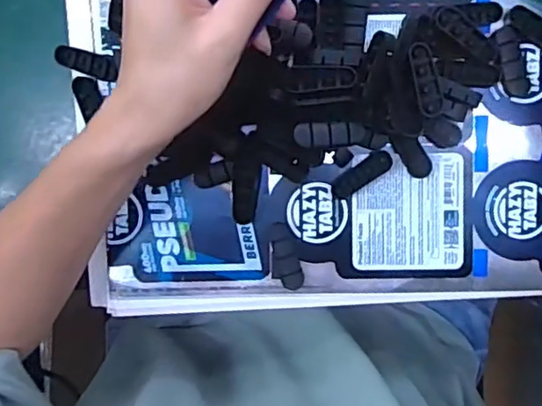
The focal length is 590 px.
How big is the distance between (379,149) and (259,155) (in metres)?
0.085

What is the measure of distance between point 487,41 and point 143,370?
0.379 meters

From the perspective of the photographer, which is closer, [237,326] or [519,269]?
[519,269]

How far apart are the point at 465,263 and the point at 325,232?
0.337ft

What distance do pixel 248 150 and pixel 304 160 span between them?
0.039 metres

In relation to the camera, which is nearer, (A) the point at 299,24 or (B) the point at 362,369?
(A) the point at 299,24

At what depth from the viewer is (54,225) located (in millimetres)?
343

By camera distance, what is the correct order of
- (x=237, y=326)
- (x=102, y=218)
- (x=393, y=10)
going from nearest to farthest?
(x=102, y=218), (x=393, y=10), (x=237, y=326)

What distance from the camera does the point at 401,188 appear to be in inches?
16.43

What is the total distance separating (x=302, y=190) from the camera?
421 mm

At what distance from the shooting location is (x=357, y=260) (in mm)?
422

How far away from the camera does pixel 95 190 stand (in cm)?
33.8

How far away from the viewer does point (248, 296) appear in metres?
0.432

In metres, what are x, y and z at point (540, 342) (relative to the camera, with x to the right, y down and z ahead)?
(0.376, 0.195, 0.804)

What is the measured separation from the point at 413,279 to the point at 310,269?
75mm

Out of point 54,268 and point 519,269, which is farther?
point 519,269

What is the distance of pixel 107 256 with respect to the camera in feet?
1.421

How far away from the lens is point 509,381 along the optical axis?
89.5 centimetres

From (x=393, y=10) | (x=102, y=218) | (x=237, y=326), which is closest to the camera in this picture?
(x=102, y=218)

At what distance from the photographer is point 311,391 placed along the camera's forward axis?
449 mm

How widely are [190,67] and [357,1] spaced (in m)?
0.163

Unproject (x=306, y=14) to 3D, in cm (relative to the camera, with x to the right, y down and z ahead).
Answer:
(2.4, -12.9, 40.4)

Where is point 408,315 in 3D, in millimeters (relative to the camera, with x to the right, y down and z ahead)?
(136, 111, 575)
